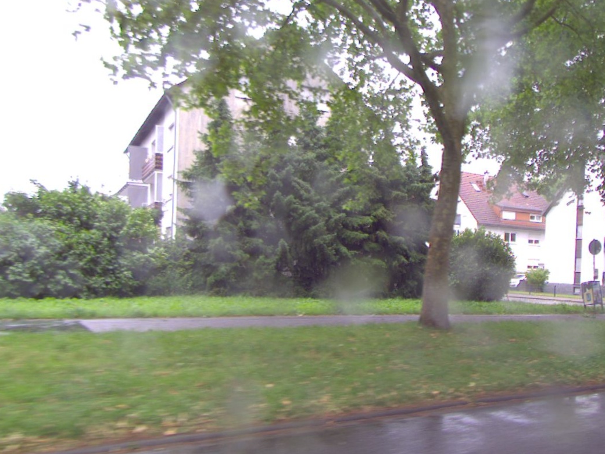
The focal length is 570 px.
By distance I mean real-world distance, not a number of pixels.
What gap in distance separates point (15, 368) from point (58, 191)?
19.1 meters

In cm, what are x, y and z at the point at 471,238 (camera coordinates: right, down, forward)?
(927, 60, 3099)

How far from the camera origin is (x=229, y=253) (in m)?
26.7

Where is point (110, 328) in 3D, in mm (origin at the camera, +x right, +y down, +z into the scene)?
(-3340, 1712, 10024)

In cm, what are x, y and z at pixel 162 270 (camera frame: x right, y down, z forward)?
(-619, 185, 2556)

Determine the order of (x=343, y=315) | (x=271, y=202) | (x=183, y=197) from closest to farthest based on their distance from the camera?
(x=343, y=315), (x=271, y=202), (x=183, y=197)

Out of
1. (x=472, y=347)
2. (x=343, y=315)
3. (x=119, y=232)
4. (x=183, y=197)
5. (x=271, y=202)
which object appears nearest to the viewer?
(x=472, y=347)

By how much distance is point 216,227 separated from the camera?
26.2m

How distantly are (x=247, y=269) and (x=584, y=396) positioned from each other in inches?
773

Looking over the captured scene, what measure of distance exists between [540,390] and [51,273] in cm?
1836

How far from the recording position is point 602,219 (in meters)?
47.0

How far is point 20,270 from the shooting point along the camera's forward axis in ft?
66.6

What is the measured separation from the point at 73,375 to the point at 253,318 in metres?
7.02

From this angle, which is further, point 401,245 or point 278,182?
point 401,245

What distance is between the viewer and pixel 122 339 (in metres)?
9.19

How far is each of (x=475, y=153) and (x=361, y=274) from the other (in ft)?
64.3

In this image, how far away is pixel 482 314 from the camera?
17.1 metres

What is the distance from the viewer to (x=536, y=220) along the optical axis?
65.3 m

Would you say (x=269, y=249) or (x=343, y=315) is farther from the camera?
(x=269, y=249)

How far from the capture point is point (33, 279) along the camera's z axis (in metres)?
20.8

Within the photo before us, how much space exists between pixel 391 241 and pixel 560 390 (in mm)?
21809

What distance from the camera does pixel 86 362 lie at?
7425mm

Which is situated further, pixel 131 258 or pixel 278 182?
pixel 278 182
